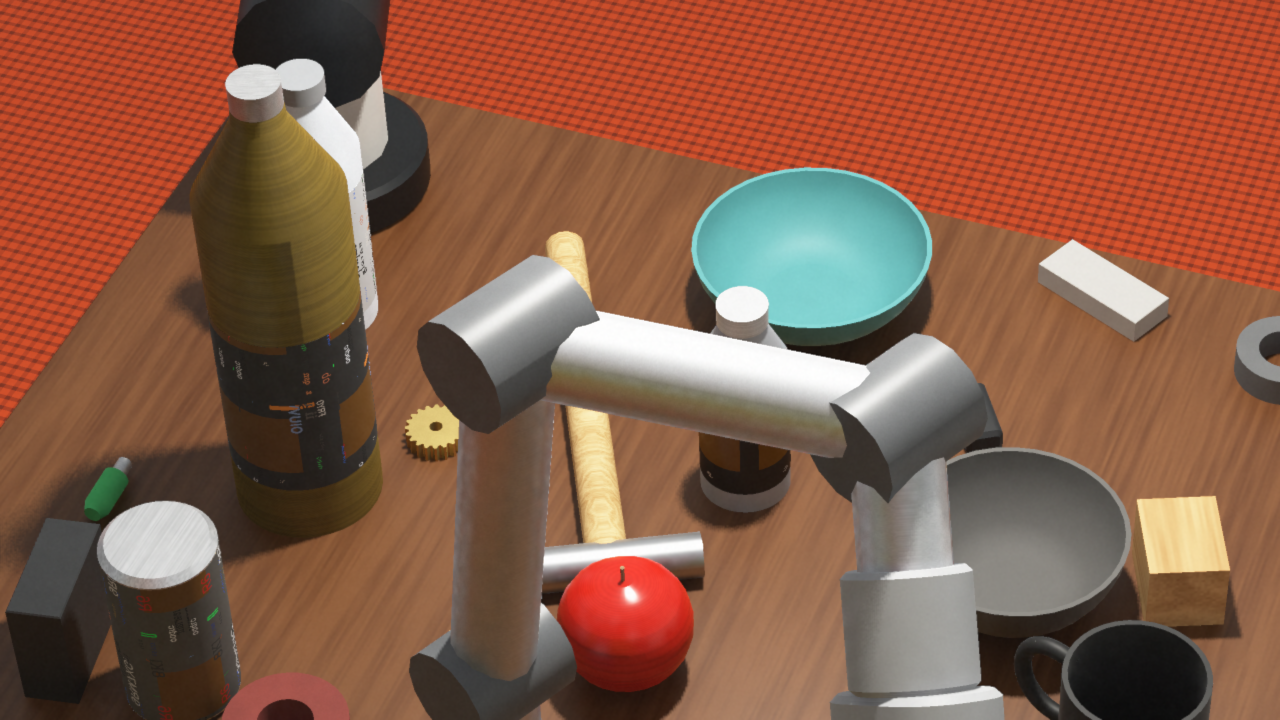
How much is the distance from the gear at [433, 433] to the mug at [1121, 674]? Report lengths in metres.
0.46 meters
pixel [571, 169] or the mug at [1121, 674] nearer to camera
The mug at [1121, 674]
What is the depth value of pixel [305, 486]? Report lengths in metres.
2.06 meters
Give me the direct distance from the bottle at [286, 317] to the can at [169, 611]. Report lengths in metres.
0.18 meters
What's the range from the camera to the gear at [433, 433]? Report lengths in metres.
2.14 meters
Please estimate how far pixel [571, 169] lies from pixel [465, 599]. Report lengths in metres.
0.60 meters
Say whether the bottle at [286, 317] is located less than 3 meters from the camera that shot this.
Yes
